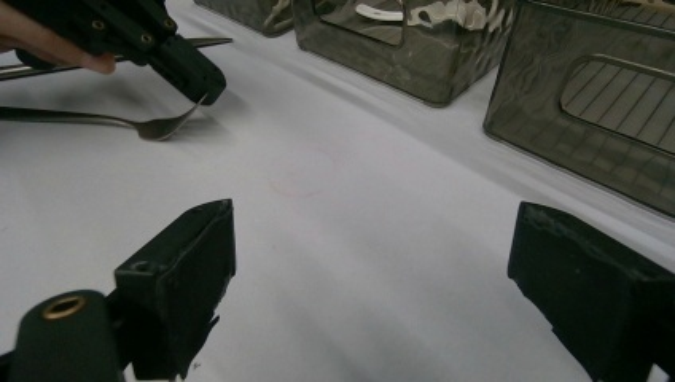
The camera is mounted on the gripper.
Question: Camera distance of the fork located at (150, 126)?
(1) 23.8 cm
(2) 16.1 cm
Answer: 1

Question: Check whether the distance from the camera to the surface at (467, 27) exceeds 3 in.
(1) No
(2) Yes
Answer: 2

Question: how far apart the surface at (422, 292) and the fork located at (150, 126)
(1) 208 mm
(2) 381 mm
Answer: 1

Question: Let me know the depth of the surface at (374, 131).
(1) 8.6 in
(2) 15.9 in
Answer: 1

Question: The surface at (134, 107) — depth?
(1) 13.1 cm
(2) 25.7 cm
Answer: 2

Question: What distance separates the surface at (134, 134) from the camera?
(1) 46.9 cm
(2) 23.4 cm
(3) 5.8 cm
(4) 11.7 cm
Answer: 2

